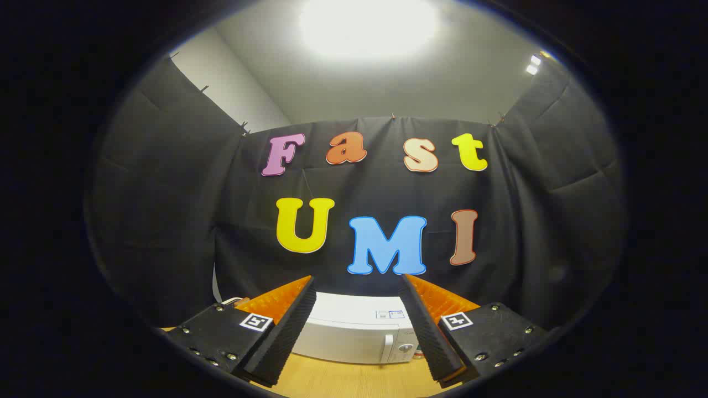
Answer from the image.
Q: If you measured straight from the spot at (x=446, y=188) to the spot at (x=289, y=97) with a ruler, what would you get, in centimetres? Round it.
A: approx. 237 centimetres
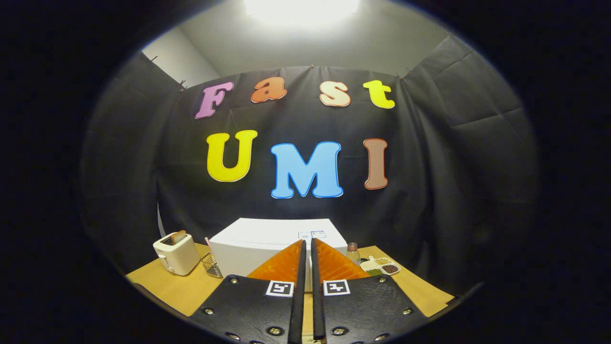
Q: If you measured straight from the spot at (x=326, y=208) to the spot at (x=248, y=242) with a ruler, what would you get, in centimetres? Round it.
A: approx. 43 centimetres
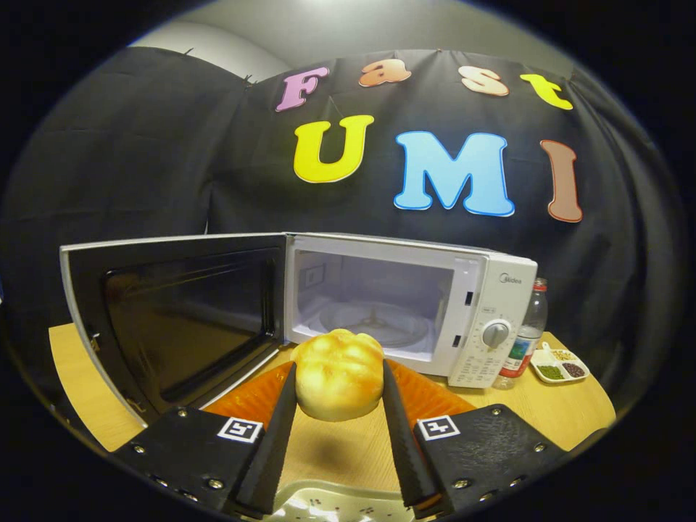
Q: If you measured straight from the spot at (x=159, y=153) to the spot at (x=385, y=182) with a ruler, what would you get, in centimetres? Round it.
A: approx. 94 centimetres
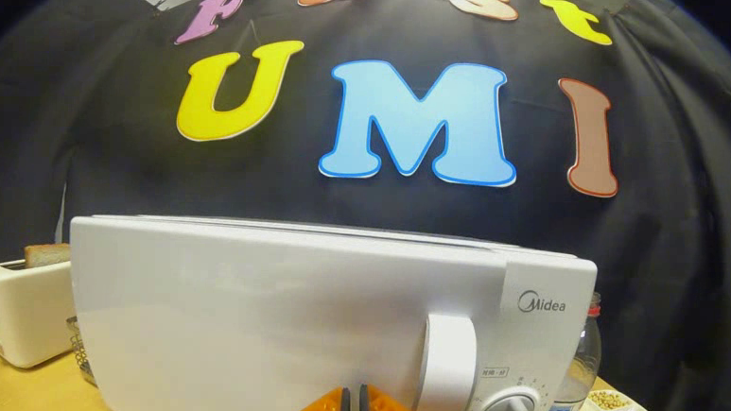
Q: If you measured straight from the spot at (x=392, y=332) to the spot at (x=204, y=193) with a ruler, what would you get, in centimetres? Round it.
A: approx. 59 centimetres
